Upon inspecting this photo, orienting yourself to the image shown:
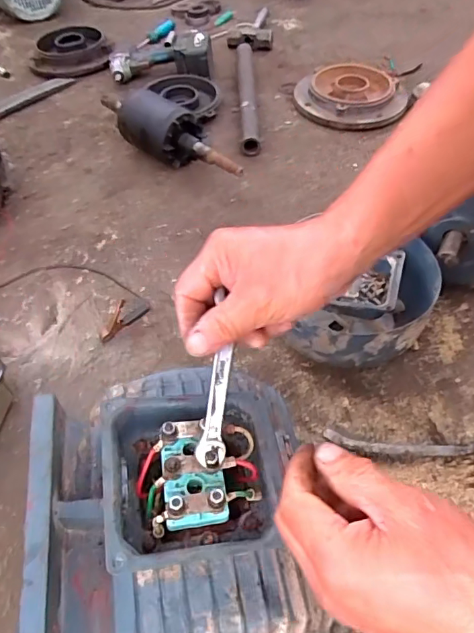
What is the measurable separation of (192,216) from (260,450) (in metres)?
0.610

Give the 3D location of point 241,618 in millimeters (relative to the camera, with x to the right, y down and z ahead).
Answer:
(3, 186, 294)

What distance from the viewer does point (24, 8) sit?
1397 mm

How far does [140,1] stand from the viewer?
4.843 feet

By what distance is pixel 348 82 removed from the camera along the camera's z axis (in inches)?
40.82

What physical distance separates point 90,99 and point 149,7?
1.828 feet

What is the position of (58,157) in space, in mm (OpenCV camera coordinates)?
(-365, -324, 973)

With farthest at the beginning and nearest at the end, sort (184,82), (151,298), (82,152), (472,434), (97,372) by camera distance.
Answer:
(184,82) → (82,152) → (151,298) → (97,372) → (472,434)

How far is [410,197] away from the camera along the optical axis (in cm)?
30.2

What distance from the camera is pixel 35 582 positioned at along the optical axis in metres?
0.292

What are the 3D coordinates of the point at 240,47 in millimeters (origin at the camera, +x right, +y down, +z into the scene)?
(9, -676, 1201)

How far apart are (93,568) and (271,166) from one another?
0.774m

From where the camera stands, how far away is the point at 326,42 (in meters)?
1.210

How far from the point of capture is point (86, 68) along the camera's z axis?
1.199m

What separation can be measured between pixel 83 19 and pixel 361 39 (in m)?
0.860

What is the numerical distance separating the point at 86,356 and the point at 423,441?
454 mm

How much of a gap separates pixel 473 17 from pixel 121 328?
122.5 cm

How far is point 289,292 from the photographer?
29.1 cm

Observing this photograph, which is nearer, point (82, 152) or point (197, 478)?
point (197, 478)

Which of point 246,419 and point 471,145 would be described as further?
point 246,419

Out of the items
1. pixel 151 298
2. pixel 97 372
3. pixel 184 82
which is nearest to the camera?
pixel 97 372

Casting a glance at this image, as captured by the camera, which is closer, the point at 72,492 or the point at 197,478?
the point at 197,478

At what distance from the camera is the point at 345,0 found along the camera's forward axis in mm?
1332
